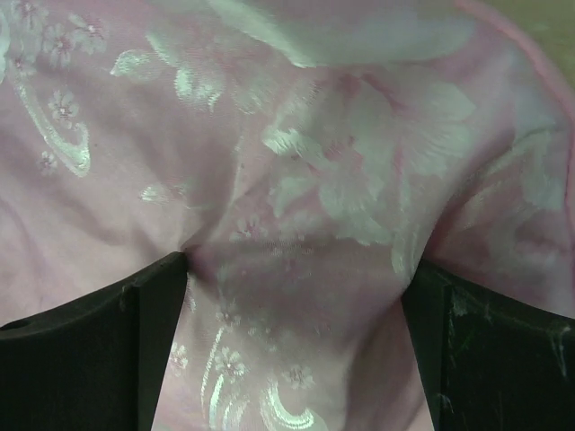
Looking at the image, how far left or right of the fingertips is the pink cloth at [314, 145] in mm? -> 9mm right
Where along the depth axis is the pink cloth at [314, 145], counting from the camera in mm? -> roughly 128mm
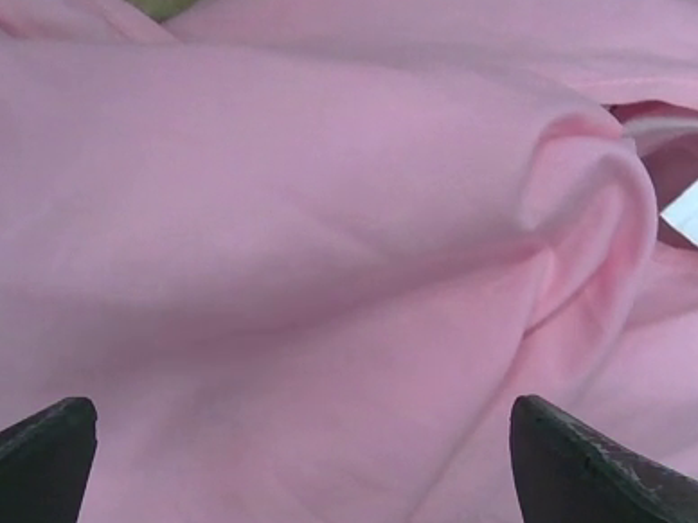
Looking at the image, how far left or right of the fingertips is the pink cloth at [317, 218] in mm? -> 3mm right
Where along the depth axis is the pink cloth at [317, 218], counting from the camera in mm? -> roughly 173mm
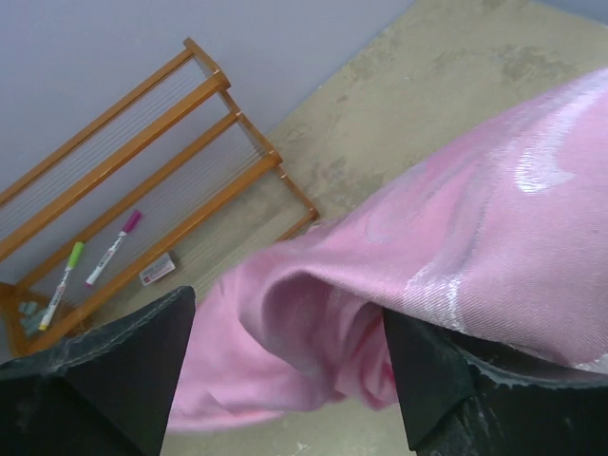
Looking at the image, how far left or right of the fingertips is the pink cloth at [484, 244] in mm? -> 58mm right
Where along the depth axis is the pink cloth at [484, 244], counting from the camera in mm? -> roughly 104mm
